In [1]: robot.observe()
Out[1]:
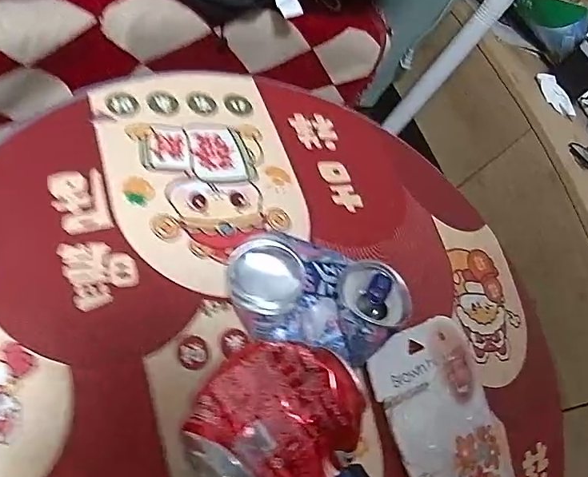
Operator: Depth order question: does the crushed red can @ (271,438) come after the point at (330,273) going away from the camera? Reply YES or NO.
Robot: NO
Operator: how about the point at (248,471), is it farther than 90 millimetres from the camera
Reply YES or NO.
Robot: YES
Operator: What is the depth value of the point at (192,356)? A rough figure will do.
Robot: 280 millimetres
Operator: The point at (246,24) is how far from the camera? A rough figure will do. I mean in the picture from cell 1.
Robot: 687 millimetres
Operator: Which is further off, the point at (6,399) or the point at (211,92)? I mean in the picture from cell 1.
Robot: the point at (211,92)
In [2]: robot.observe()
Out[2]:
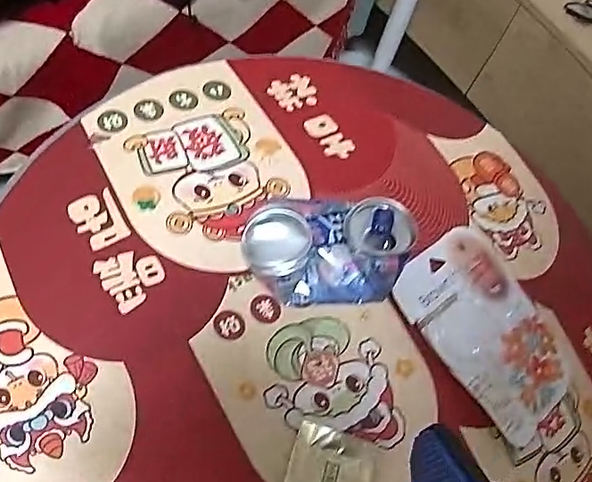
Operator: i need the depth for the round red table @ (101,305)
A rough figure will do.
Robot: 345 millimetres
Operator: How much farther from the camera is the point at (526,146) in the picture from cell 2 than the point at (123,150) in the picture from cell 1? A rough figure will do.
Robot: 557 millimetres
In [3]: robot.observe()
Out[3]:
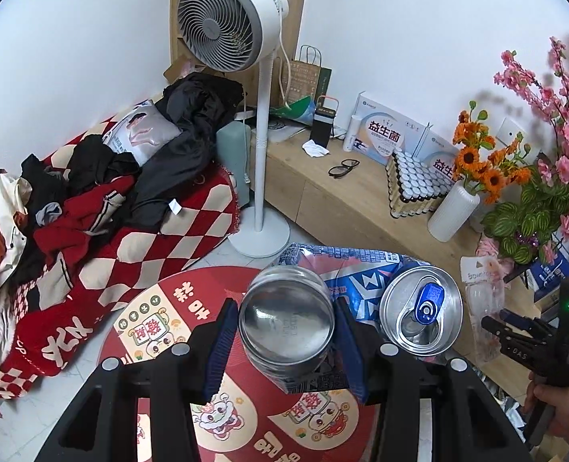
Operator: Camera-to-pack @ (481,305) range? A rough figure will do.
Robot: 252 millimetres
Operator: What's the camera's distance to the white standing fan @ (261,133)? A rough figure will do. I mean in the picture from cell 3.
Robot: 768 millimetres
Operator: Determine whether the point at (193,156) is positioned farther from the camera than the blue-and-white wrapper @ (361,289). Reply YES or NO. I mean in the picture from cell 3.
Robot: YES
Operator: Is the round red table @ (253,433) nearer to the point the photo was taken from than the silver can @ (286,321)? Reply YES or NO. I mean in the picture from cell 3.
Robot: NO
